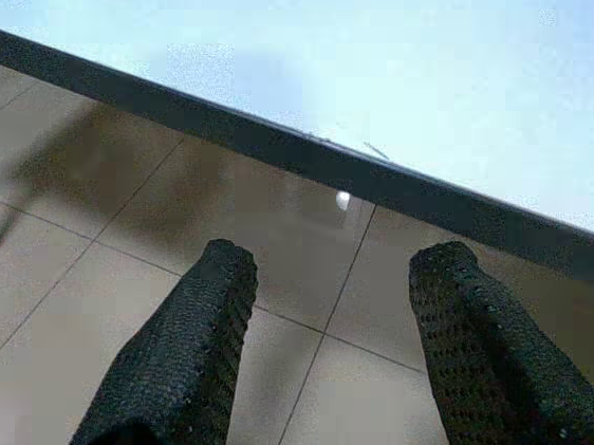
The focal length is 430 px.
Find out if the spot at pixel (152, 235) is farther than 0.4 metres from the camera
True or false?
True

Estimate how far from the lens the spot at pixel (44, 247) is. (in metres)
Roughly 0.927 metres from the viewpoint.

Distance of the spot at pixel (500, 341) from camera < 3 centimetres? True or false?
False

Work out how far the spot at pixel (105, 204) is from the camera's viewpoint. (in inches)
Estimated at 39.5 inches.

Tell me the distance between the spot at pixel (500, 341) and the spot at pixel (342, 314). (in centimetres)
The distance is about 79.5 centimetres.

